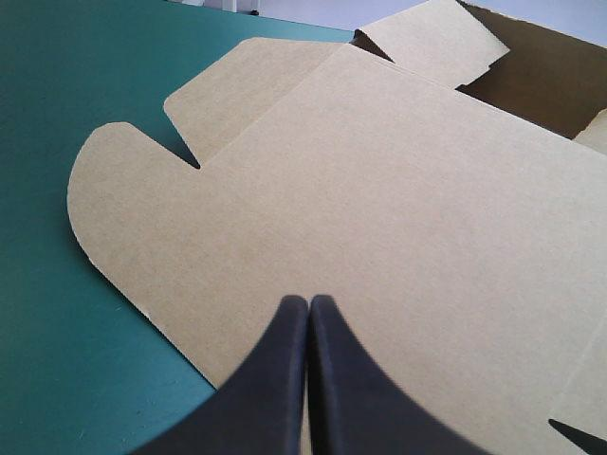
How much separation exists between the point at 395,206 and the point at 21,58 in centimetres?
44.7

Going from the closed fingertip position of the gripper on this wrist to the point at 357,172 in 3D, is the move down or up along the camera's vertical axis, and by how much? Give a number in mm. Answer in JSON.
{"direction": "up", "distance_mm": 57}

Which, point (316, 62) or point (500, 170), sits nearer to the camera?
point (500, 170)

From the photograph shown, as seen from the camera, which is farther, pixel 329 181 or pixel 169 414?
pixel 329 181

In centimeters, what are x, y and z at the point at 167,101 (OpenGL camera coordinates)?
(-12.3, 9.5, -43.0)

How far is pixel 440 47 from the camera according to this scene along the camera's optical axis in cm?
47.1

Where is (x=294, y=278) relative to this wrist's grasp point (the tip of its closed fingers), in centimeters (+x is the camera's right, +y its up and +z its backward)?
(-0.6, -1.5, -18.2)

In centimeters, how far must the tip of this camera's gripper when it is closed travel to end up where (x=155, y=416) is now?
17.4

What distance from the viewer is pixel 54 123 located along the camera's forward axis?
1.431 feet

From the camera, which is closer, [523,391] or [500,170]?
[523,391]

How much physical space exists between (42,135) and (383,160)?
302mm

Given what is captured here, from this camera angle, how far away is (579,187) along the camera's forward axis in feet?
1.038

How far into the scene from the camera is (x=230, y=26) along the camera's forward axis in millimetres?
657

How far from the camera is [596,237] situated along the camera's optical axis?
0.975ft

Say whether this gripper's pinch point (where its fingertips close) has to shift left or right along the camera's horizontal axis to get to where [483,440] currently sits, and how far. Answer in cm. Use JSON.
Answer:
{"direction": "right", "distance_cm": 9.2}

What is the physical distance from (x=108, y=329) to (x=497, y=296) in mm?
236

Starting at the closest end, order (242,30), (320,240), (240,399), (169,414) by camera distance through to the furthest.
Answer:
(240,399) → (169,414) → (320,240) → (242,30)

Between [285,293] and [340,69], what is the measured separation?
20.6 cm

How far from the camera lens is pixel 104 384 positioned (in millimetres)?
262

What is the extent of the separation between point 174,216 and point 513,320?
23.3cm

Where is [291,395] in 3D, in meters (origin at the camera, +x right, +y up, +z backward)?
(-0.002, -0.030, -0.075)

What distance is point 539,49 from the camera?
1.694ft

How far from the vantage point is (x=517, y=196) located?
31.7 centimetres

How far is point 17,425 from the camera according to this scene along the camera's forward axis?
240 millimetres

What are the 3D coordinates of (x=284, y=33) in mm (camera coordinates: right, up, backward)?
(-25, 242, -662)

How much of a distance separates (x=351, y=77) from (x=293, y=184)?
0.118 m

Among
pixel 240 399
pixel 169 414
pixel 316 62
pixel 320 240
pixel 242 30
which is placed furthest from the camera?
pixel 242 30
